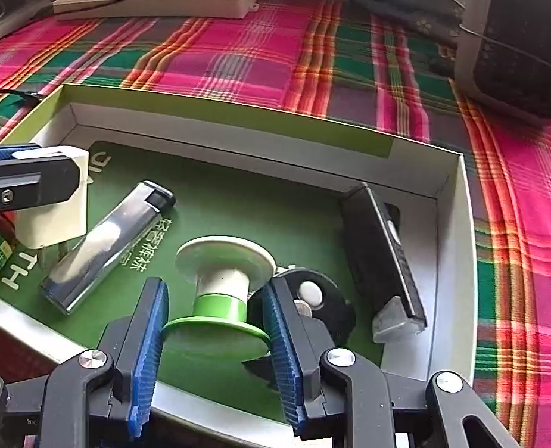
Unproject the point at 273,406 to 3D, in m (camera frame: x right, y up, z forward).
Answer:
(0.001, -0.070, 0.128)

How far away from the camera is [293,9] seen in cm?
36.6

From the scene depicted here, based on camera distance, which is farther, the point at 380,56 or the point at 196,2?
the point at 196,2

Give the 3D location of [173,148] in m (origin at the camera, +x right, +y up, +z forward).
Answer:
(-0.060, 0.045, 0.207)

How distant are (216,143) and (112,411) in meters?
0.159

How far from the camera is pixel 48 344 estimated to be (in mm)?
130

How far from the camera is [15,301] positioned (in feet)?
0.454

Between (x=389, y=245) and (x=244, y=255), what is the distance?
0.205 feet

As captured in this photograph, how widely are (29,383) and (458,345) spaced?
5.43 inches

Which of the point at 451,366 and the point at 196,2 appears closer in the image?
the point at 451,366

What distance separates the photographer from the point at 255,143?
19.3 cm

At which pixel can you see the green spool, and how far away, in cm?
(223,291), 10.7 cm

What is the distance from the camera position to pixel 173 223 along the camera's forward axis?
0.175m

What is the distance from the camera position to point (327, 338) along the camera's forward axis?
92 mm

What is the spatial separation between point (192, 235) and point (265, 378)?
3.01 inches

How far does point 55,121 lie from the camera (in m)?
0.195

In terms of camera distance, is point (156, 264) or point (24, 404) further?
point (156, 264)

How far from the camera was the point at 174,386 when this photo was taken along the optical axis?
0.129 m

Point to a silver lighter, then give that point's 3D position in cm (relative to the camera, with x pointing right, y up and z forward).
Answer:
(110,244), at (-7.4, -1.0, 15.3)
